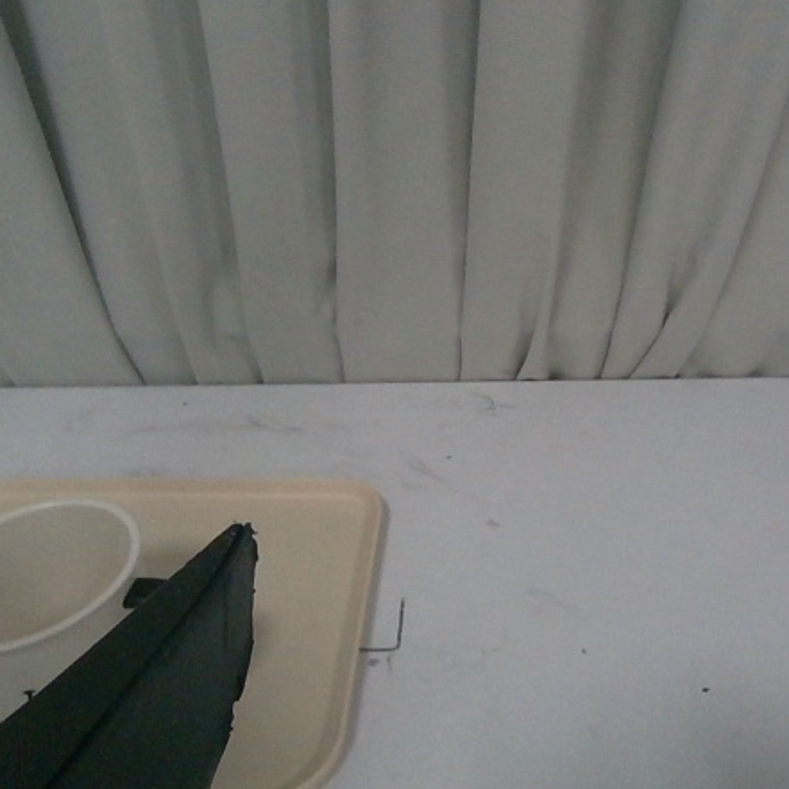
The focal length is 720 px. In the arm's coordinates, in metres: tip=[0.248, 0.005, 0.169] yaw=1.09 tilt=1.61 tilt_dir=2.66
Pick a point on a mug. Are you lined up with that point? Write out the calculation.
Mug: at (31, 587)
Spot straight below the gripper: below the picture
Gap right in the picture: about -0.239 m
Gap up in the picture: about 0.197 m
Picture right, in the arm's axes = (cos(yaw), sin(yaw)) = (cos(1.09), sin(1.09)) = (0.462, 0.887)
Picture up, in the arm's axes = (-sin(yaw), cos(yaw)) = (-0.887, 0.462)
Move = gap right * picture right + gap up * picture up = -0.239 * (0.462, 0.887) + 0.197 * (-0.887, 0.462) = (-0.285, -0.121) m
Goal = tip + move = (0.248, 0.005) + (-0.285, -0.121) = (-0.037, -0.116) m
Distance to move = sqrt((-0.285)^2 + (-0.121)^2) = 0.310 m
Lined up (within 0.02 m)? 0.310 >= 0.02, so no
